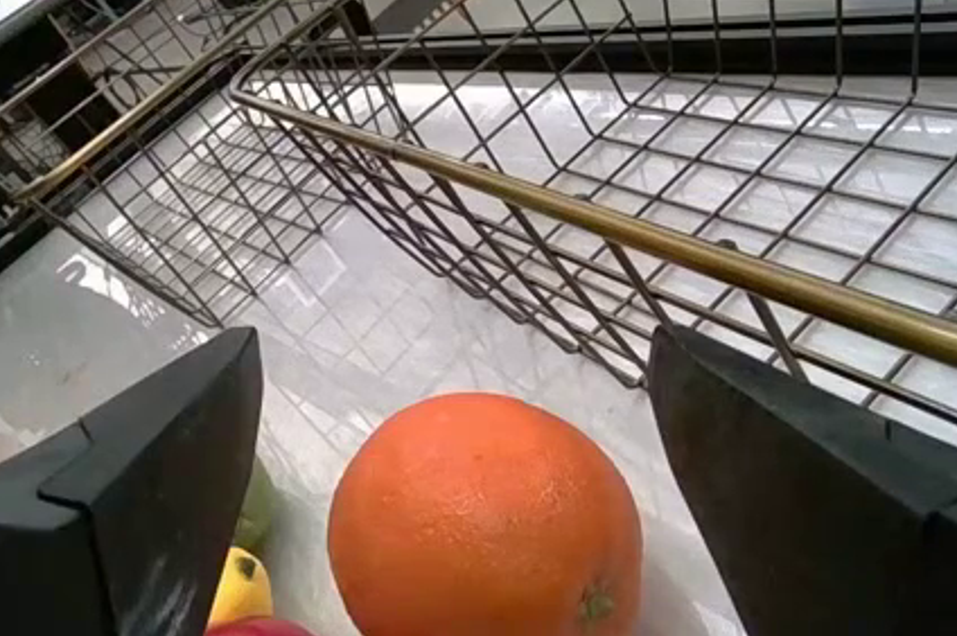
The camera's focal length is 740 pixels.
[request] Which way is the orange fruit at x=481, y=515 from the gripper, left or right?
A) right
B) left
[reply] A
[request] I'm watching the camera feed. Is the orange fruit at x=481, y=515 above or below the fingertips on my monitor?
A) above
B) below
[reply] B
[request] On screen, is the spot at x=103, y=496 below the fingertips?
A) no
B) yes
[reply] B
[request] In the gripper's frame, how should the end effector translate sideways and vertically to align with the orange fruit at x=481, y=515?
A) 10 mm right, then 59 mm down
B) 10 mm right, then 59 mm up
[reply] A
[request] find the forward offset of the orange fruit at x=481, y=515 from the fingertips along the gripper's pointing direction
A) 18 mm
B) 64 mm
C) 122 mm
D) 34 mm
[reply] D
